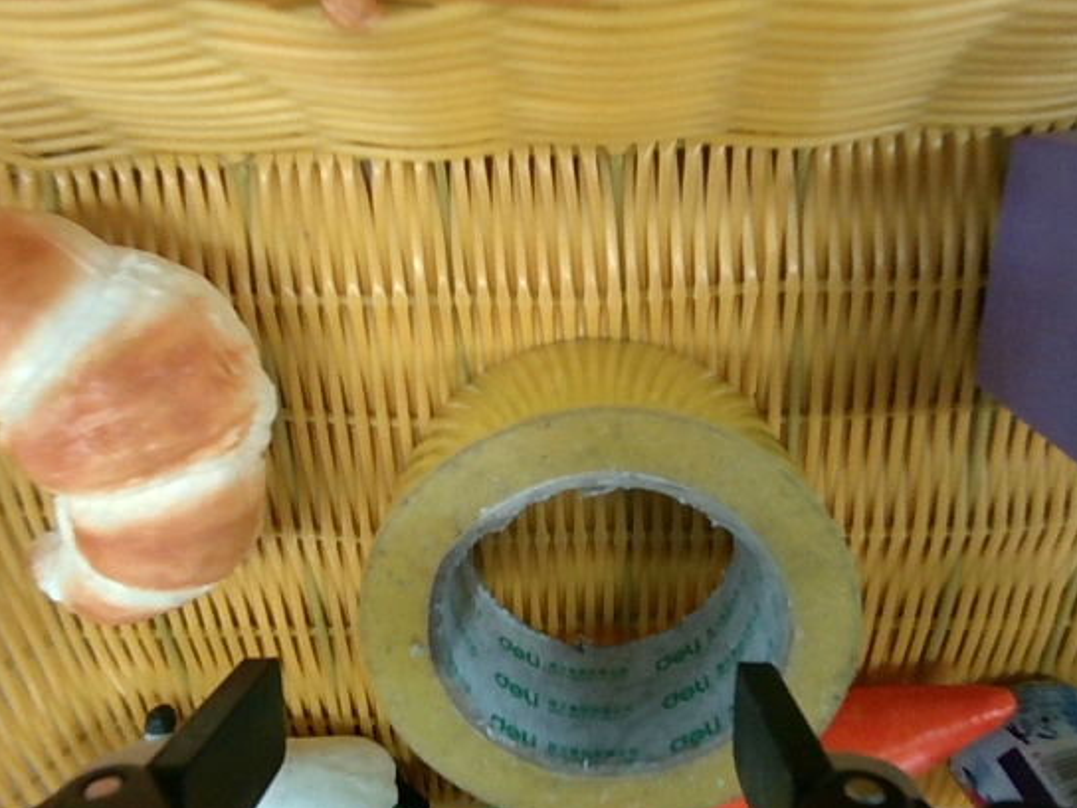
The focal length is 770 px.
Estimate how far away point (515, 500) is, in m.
0.159
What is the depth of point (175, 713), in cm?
23.7
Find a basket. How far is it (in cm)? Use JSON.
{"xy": [737, 171], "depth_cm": 17.7}
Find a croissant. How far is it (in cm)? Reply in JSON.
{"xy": [121, 383], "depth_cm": 14.9}
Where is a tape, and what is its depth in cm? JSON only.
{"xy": [553, 729], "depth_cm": 19.7}
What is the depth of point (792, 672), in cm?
17.3
